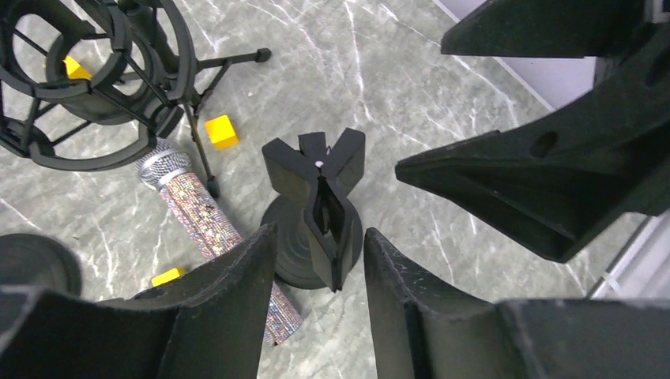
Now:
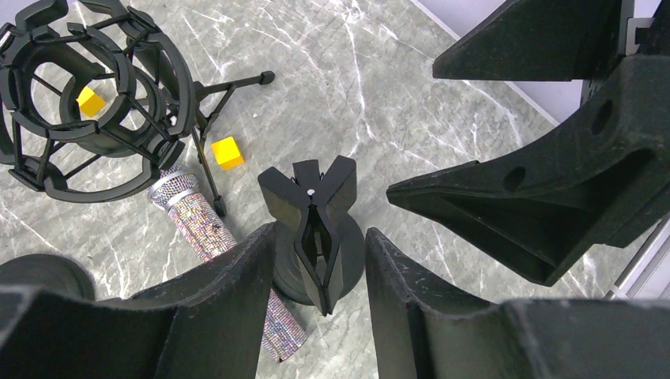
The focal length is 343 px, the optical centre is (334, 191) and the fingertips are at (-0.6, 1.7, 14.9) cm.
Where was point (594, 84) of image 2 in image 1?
[612, 59]
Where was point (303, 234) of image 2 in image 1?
[314, 204]
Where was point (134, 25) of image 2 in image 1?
out of view
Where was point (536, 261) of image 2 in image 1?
[551, 237]
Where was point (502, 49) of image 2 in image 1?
[516, 22]
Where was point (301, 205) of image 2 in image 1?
[309, 177]
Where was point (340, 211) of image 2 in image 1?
[347, 186]
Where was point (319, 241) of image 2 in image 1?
[327, 216]
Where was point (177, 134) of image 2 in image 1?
[176, 99]
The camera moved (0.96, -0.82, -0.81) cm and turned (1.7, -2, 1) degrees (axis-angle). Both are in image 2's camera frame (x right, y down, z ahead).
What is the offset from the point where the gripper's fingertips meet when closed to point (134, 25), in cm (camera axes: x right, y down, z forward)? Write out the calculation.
Match in image 1: out of view, so can't triangulate
Estimated depth ≈ 17.4 cm
Right of the camera ≈ -10.3 cm
Down from the camera ≈ -8.6 cm
Offset = (right, down, depth) - fingertips = (-10.3, -8.6, 17.4) - (-0.6, 1.7, 14.9) = (-9.7, -10.3, 2.5) cm
Would the fingertips close on that exact spot? no
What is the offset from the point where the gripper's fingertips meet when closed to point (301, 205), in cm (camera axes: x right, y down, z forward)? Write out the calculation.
Match in image 1: (309, 177)
Lens distortion: small
With the camera's turn undone = (309, 177) rotated by (-1.7, 2, -1) degrees = (321, 188)
Parallax in x = 321 - 301 = 20 px
Pixels from centre = 321 - 334 = -13 px
Depth = (focal length · move right - pixels from centre · move ahead) / parallax = (343 · 0.96 - (-13) · (-0.81)) / 20 = (329.28 - 10.53) / 20 = 318.75 / 20 = 15.9 cm
Right of the camera = (x - centre x) · depth / focal length = (301 - 334) · 15.9 / 343 = -1.5 cm
Down from the camera = (y - centre y) · depth / focal length = (205 - 191) · 15.9 / 343 = 0.6 cm
Offset = (right, down, depth) - fingertips = (-1.5, 0.6, 15.9) - (-0.6, 1.7, 14.9) = (-0.9, -1.1, 1.0) cm
Would the fingertips close on that exact spot? maybe
